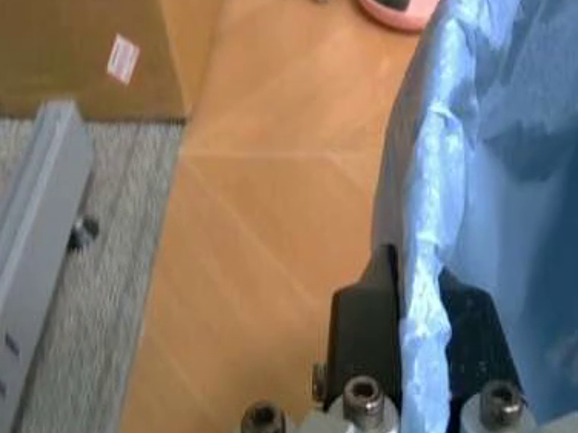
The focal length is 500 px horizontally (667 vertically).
depth at the point at 234,102 = 75.4 cm
depth at the point at 409,415 = 8.8 cm
depth at the point at 303,60 = 79.5 cm
